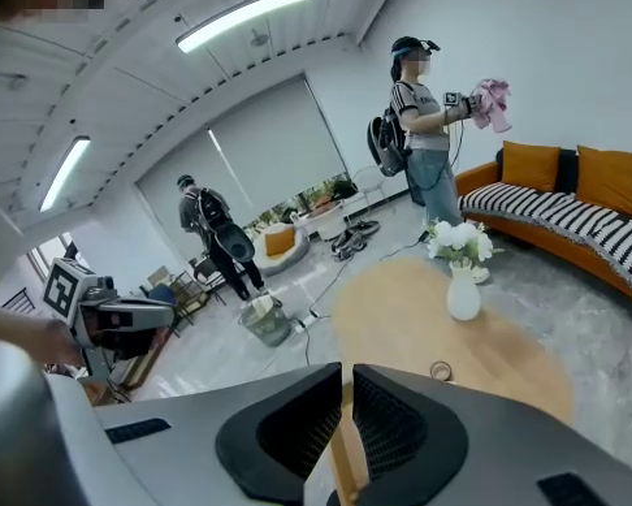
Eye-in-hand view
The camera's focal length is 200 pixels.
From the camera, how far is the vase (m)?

The depth is 0.44 m.

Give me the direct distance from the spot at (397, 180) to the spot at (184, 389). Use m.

Roughly 4.11 m.

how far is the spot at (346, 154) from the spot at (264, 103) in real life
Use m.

roughly 1.56 m

